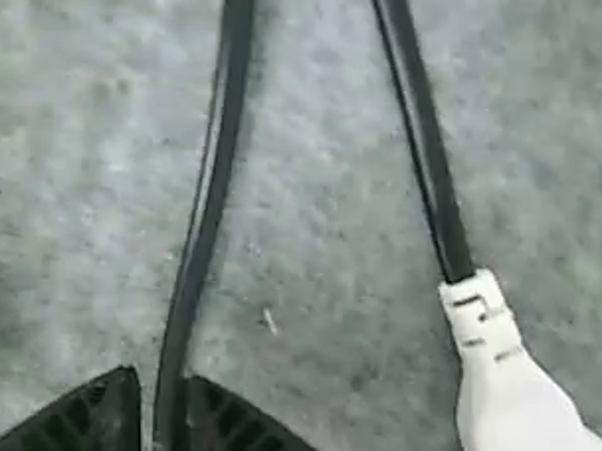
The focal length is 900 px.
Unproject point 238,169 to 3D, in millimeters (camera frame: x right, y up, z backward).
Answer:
(-10, 10, -151)

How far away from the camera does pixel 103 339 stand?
0.15 m

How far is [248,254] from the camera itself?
6.08 inches

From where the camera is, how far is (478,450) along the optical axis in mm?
159

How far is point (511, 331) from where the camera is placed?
0.16m

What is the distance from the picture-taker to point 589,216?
16.6 cm

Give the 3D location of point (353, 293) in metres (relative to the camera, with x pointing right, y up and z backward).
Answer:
(0.009, -0.012, -0.160)

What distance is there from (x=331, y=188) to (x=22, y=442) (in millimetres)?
70

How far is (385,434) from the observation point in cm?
16.7

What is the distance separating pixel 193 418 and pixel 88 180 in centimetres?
4.7

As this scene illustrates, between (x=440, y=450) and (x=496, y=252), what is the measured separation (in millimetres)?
38

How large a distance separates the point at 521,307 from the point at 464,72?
44 mm

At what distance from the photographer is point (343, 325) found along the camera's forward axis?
161mm

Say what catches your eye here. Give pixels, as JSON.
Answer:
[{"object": "plug cord", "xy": [230, 80]}]

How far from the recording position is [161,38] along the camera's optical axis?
0.473 ft
